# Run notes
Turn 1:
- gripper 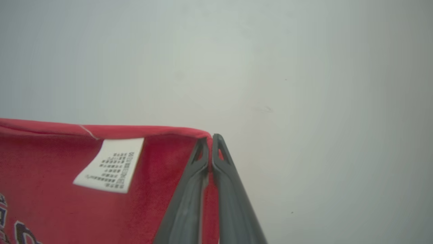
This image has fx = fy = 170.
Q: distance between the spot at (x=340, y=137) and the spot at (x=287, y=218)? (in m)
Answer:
0.318
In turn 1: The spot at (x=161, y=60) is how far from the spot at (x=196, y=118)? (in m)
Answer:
0.223
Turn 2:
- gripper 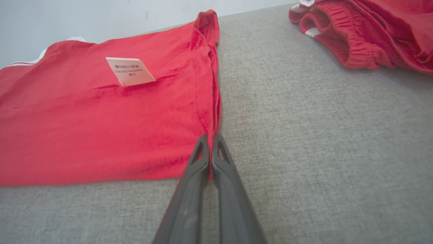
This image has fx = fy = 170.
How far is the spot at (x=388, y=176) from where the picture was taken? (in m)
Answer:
0.086
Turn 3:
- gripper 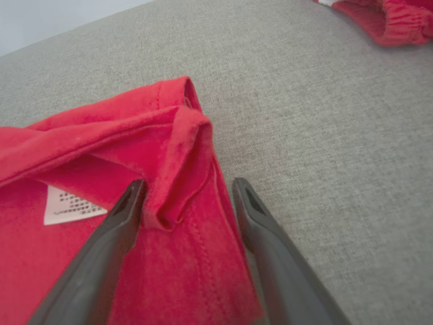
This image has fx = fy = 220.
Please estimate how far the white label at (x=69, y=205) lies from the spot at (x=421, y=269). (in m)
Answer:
0.154
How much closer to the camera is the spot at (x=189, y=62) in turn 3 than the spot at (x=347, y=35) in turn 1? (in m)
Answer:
0.340
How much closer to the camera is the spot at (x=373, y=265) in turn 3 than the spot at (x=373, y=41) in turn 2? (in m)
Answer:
0.042
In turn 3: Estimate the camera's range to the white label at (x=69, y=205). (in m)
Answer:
0.107
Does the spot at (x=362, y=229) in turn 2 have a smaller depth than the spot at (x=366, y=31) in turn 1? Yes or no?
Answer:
Yes.
